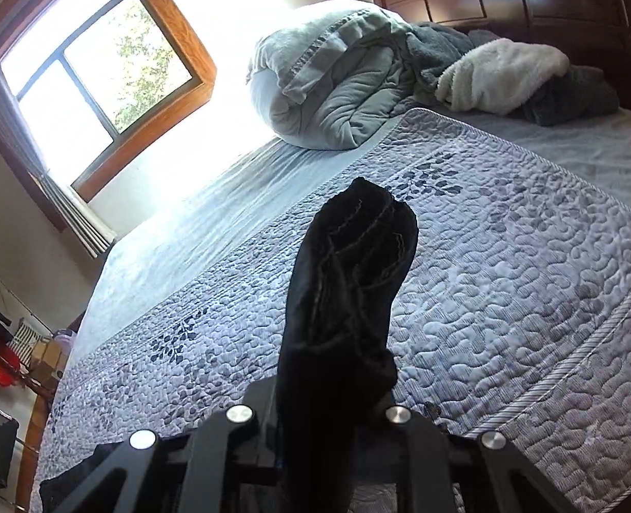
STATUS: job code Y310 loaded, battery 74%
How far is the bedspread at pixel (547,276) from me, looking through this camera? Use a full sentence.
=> The bedspread at pixel (547,276) is at a depth of 30.0 centimeters.
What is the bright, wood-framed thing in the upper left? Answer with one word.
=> Window
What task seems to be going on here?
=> A dark piece of cloth or clothing seems to be being handled or folded over a bed.
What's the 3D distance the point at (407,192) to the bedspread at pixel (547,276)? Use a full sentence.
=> The real-world distance between the point at (407,192) and the bedspread at pixel (547,276) is approximately 31.4 centimeters.
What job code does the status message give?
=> The job code is Y310.
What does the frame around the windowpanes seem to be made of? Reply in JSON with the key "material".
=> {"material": "wood"}
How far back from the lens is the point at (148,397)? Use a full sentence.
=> The point at (148,397) is at a depth of 51.0 centimeters.
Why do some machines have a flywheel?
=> A flywheel stores rotational energy and helps keep the machine's speed steady.
